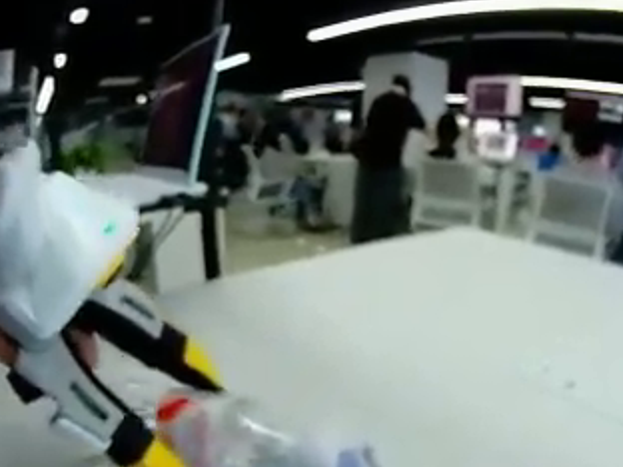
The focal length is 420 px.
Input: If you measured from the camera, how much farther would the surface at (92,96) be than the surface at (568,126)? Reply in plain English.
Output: Something like 6.6 feet.
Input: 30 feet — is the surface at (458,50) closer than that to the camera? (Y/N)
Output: Y
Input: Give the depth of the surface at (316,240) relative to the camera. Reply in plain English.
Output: The camera is 13.3 feet from the surface at (316,240).
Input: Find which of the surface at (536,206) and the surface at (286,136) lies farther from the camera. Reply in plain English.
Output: The surface at (286,136) is more distant.
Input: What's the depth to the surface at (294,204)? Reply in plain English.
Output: 15.0 feet.
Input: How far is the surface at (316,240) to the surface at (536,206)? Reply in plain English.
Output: It's about 7.2 feet.
